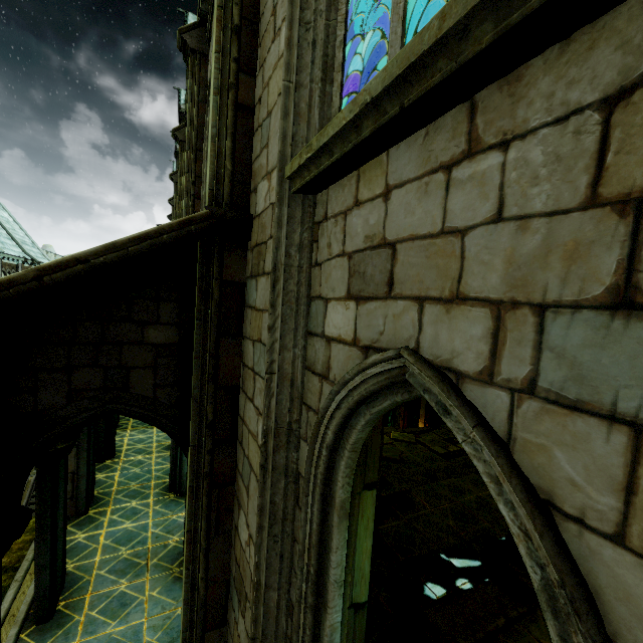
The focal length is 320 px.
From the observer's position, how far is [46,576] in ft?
18.7

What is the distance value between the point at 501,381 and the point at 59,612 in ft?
29.1

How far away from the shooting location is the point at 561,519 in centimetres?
114

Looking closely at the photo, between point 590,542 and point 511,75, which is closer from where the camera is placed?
point 590,542

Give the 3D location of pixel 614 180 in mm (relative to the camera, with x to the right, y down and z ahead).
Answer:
(945, -455, 1037)

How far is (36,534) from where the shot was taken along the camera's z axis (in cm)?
561

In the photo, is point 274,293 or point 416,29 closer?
point 274,293

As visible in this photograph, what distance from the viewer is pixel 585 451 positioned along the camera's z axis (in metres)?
1.08

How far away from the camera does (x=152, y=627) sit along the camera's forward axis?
5797 millimetres

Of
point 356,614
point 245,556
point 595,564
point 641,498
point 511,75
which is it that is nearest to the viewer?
point 641,498

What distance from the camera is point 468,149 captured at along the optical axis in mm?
1547

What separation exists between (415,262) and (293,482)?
8.34 ft

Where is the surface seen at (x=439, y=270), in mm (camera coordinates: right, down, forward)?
(618, -266, 1683)

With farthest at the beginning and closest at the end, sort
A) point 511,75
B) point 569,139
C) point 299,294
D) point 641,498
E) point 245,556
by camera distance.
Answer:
point 245,556 > point 299,294 > point 511,75 > point 569,139 > point 641,498

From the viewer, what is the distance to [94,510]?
872 centimetres

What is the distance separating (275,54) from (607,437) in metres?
4.14

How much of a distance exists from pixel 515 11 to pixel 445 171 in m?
0.64

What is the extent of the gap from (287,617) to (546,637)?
5326 mm

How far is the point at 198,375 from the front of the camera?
4.11m

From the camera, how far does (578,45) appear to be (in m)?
1.14

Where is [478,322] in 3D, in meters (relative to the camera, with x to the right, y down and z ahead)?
(0.72, 0.00, 1.46)

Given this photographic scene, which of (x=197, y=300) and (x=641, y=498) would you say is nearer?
(x=641, y=498)

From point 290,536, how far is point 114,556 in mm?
6717
